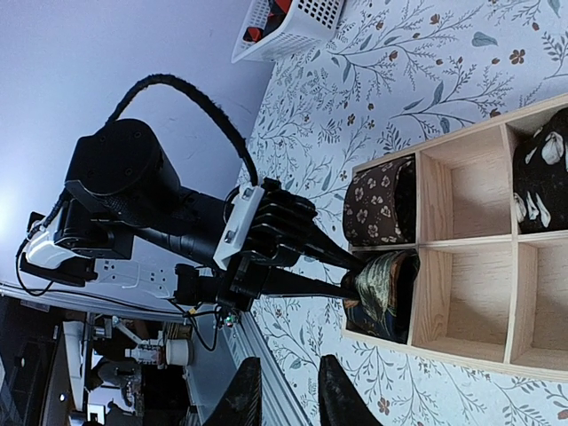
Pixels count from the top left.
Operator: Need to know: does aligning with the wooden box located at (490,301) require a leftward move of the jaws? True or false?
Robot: False
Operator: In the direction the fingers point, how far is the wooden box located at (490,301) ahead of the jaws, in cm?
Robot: 7.8cm
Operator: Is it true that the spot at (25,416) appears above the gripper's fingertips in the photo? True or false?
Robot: False
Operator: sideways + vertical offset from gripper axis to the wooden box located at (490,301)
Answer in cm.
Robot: 15.5cm right / 5.5cm down
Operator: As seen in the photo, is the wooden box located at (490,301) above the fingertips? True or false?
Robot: True
